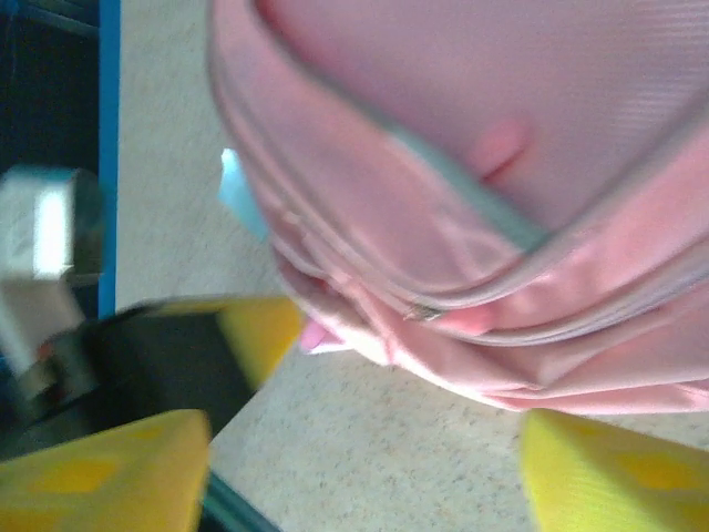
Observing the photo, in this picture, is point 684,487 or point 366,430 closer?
point 684,487

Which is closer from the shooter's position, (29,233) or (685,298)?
(685,298)

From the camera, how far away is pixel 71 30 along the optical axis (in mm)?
561

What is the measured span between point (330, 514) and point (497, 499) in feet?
0.488

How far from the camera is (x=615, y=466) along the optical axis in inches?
2.66

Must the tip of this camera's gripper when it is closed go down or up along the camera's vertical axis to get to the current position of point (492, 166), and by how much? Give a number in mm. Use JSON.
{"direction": "up", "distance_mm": 67}

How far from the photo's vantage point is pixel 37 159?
1.845 ft

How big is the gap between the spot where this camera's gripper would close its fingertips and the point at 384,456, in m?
0.229

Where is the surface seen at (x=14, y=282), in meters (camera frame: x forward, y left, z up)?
(0.166, 0.132, -0.004)

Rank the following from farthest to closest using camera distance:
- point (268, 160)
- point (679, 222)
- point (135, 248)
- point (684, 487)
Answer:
point (135, 248) → point (268, 160) → point (679, 222) → point (684, 487)

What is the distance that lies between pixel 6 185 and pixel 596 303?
0.716ft

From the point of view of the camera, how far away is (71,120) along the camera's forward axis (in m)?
0.582

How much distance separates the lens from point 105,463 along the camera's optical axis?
7.1cm

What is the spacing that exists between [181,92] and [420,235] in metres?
0.388

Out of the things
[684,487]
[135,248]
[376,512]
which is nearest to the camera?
[684,487]

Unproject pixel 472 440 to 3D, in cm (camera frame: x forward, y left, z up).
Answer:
(25.7, -6.9, -10.1)

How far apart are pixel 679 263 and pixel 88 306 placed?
28.34 inches

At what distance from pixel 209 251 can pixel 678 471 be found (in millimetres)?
410

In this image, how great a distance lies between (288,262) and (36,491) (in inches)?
7.95

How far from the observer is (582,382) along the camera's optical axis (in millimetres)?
164

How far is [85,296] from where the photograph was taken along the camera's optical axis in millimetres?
640

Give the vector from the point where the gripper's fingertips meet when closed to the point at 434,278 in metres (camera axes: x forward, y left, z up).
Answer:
(0.063, -0.027, 0.032)

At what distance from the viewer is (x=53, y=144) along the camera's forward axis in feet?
1.878

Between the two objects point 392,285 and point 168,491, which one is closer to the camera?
point 168,491

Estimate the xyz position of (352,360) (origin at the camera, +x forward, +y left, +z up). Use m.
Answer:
(0.314, 0.002, -0.065)

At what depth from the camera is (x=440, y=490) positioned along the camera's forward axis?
0.274 m

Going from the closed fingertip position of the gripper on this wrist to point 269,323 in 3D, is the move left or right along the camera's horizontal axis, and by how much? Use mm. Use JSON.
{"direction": "left", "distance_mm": 37}
